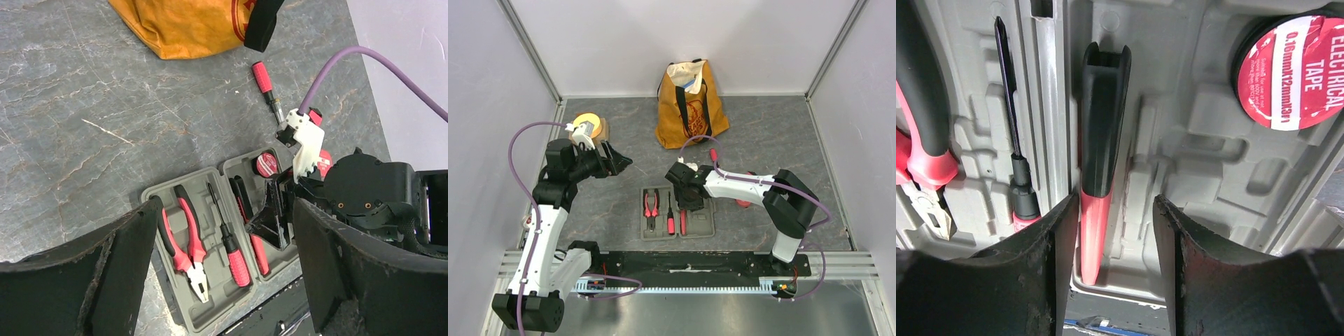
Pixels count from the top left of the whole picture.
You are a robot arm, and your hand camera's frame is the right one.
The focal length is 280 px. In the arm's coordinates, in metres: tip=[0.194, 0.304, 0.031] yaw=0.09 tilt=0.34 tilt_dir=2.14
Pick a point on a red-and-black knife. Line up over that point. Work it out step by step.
Red-and-black knife: pixel (1102, 140)
Going straight down, the gripper lands at: (1114, 200)
Gap right in the image ~ -0.003 m
Gap up in the image ~ 0.040 m
Image right, in the arm's axes = (cos(yaw), sin(yaw)) = (cos(0.09), sin(0.09)) = (0.996, 0.090)
Image up, in the arm's axes = (-sin(yaw), cos(yaw)) = (-0.090, 0.996)
Move = gap right * image right + gap up * image up = -0.003 * (0.996, 0.090) + 0.040 * (-0.090, 0.996) = (-0.007, 0.040) m
Target = tip + move = (0.194, 0.304) + (-0.007, 0.040) = (0.187, 0.344) m
Length of the move = sqrt((-0.007)**2 + 0.040**2) = 0.041 m
Lined up before moving (within 0.02 m)? 0.041 >= 0.02, so no
